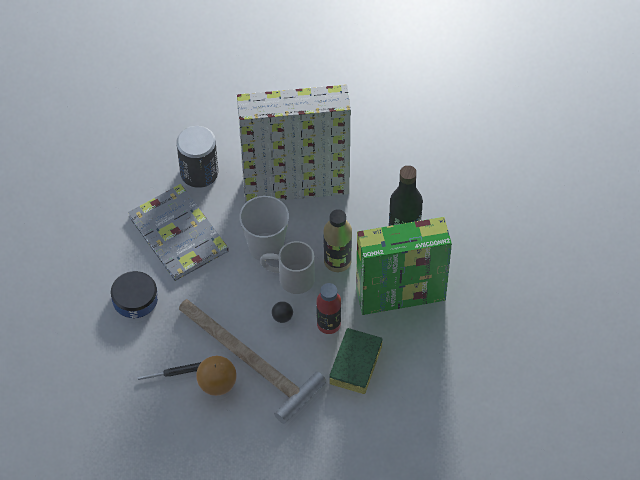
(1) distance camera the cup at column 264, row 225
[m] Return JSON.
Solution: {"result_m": 3.44}
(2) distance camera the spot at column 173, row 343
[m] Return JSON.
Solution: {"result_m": 3.33}
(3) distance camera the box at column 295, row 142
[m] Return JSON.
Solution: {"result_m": 3.34}
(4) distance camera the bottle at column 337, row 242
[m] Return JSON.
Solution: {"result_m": 3.32}
